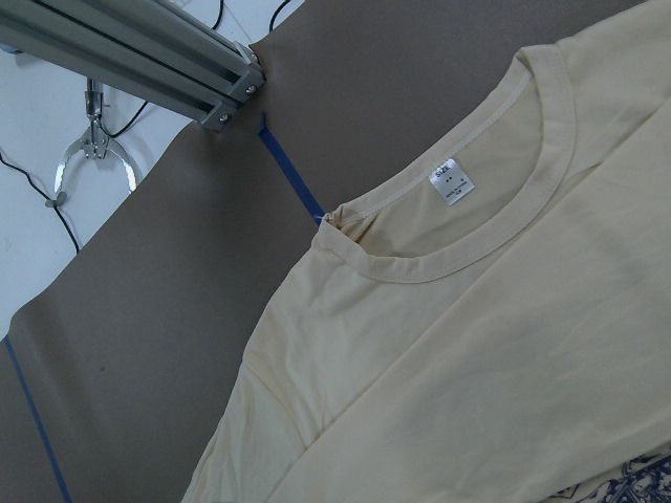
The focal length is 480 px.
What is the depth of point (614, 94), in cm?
28.3
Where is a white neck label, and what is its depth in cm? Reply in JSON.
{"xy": [452, 184], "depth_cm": 32.5}
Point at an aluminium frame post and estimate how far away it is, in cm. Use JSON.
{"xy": [136, 42], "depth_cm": 30.1}
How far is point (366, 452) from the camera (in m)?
0.343
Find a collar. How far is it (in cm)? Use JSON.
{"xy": [462, 262], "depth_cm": 31.9}
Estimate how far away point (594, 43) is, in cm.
28.8
